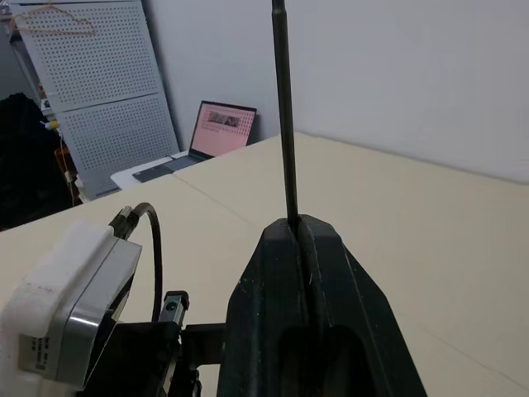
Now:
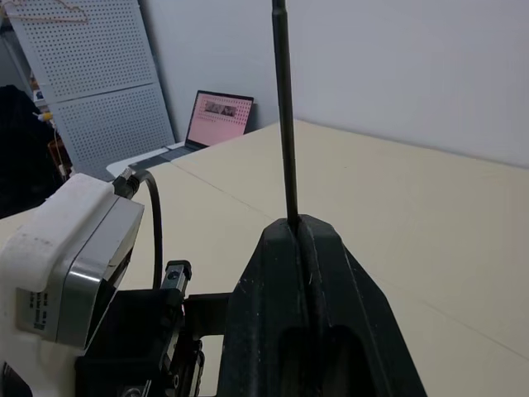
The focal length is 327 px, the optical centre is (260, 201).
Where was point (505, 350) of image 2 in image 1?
[502, 375]
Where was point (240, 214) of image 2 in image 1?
[241, 229]
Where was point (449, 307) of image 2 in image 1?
[446, 329]
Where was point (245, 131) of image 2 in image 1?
[247, 143]
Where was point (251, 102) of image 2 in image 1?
[254, 113]
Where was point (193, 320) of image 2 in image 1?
[189, 350]
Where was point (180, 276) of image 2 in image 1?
[178, 307]
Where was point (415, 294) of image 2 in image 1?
[412, 315]
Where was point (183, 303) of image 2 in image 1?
[181, 334]
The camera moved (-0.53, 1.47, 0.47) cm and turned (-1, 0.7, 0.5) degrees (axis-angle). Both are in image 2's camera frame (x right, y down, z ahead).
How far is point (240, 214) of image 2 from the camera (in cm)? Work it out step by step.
Same point in image 1: (241, 229)
Lens distortion: small
With the camera's turn undone = (241, 229) rotated by (1, -0.7, -0.5) degrees = (237, 223)
Disparity in y = 223 - 214 = 9 px, too small to triangulate
Estimated depth ~ 49.4 cm
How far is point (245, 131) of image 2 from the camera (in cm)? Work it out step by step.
Same point in image 1: (247, 143)
Lens distortion: small
With the camera's turn undone = (247, 143) rotated by (1, -0.7, -0.5) degrees = (242, 137)
Disparity in y = 137 - 131 = 6 px, too small to triangulate
Estimated depth ~ 99.2 cm
